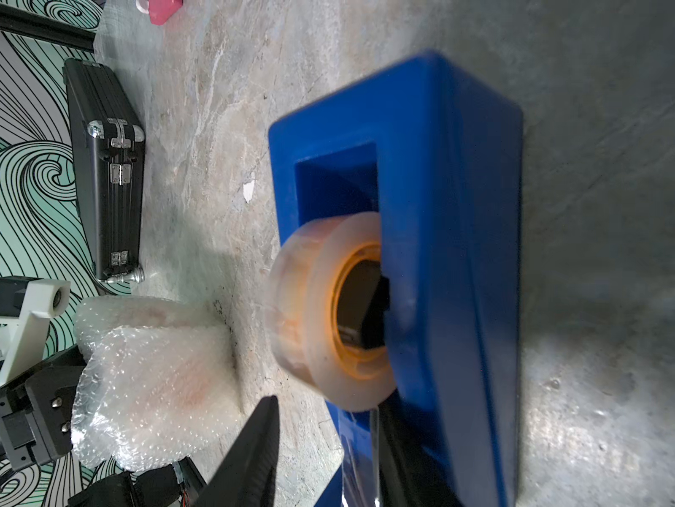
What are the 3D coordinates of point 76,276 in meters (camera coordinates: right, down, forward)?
(-0.595, 0.050, 0.605)

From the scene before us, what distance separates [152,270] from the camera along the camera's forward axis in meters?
0.443

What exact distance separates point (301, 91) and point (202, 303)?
0.251 metres

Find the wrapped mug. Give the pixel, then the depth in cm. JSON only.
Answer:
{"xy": [187, 386], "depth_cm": 23.0}

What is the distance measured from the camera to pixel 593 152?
0.096 m

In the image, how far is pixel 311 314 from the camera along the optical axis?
0.216 feet

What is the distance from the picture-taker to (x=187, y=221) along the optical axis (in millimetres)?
318

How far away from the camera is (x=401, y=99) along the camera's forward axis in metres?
0.059

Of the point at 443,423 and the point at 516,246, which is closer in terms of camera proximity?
the point at 443,423

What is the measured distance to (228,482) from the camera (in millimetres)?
61

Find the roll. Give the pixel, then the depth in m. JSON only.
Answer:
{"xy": [301, 306], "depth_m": 0.066}

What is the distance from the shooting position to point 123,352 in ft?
0.604

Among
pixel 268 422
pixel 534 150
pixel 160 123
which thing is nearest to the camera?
pixel 268 422

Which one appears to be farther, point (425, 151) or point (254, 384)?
point (254, 384)

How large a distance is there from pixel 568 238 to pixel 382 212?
7.8 centimetres

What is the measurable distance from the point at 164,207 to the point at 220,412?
10.03 inches

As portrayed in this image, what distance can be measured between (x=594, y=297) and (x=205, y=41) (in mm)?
308

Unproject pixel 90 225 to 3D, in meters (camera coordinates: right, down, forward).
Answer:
(-0.440, -0.046, 0.472)

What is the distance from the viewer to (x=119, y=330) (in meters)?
0.184
